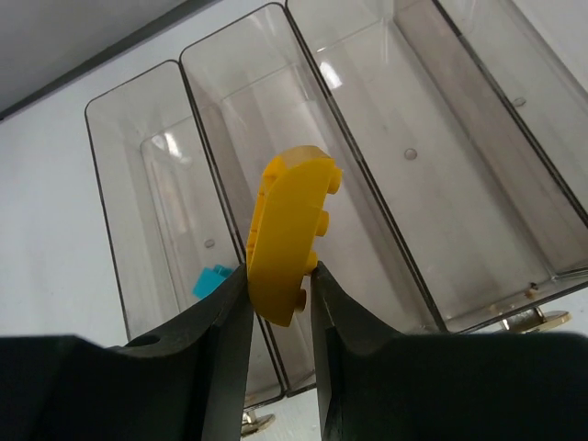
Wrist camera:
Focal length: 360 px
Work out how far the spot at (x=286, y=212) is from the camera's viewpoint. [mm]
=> Around 116 mm
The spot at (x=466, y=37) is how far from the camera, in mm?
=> Around 262 mm
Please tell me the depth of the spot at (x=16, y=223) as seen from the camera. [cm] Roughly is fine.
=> Around 32 cm
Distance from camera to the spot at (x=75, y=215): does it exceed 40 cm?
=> No
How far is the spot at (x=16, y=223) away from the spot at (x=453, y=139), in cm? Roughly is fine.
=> Around 37 cm
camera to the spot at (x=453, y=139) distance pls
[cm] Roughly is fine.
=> Around 25 cm
